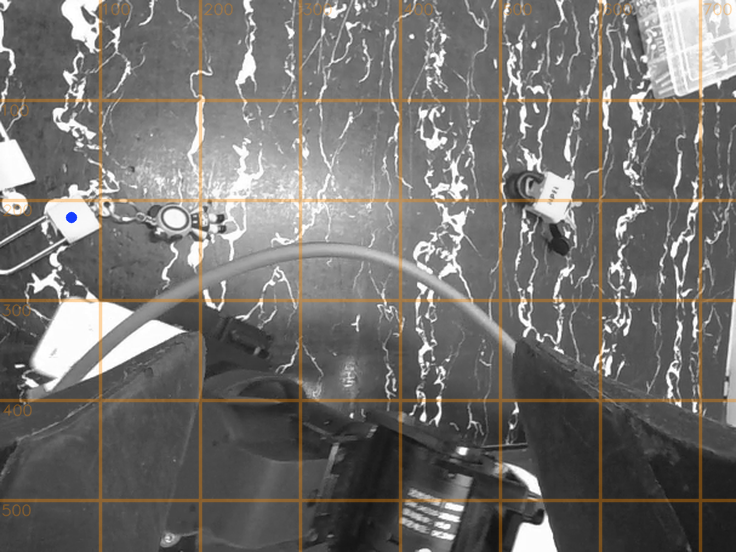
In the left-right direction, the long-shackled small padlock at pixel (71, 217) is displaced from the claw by 21.3 cm left.
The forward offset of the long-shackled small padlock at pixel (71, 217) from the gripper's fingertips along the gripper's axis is 20.1 cm.
